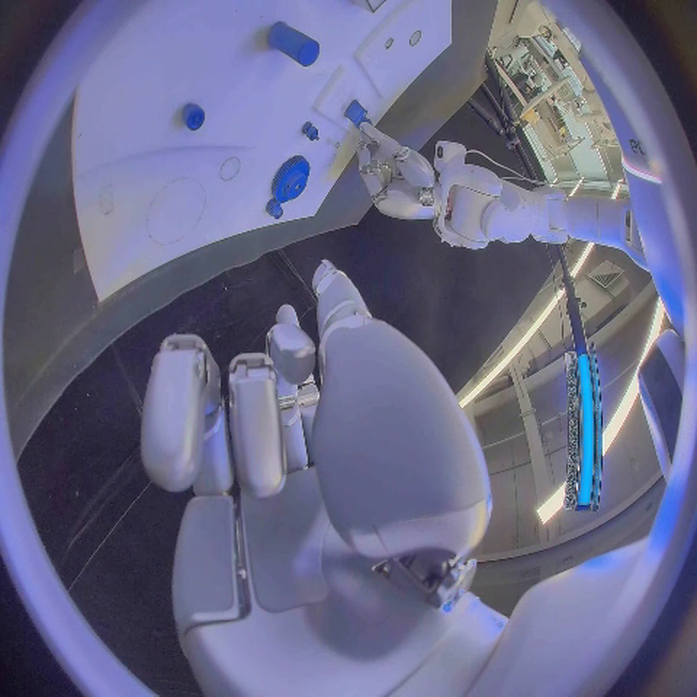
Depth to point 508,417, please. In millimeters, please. About 2187 millimeters.
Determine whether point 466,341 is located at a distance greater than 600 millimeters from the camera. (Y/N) Y.
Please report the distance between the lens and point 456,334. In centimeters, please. About 107.1 centimeters.
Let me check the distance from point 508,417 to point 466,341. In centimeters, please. About 216.8 centimeters.
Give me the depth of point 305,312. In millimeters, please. About 1007 millimeters.
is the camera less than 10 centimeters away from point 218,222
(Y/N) N.
